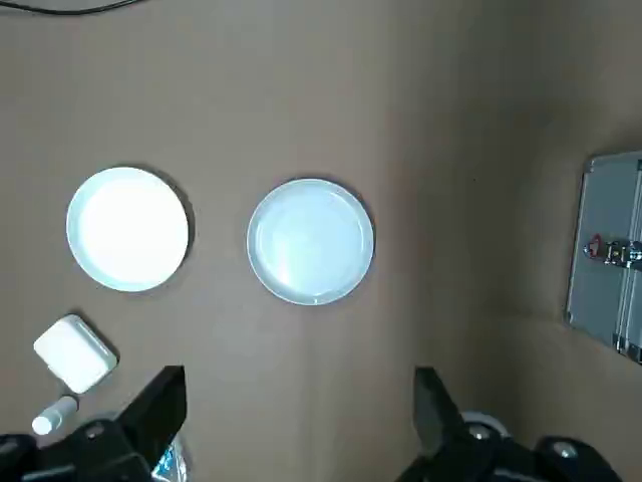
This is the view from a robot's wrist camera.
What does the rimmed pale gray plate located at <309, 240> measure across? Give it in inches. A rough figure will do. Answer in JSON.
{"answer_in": 7}
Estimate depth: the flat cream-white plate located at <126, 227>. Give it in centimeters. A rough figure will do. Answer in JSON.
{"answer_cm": 58}
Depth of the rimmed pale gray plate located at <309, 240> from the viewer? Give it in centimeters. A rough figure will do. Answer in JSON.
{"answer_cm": 58}
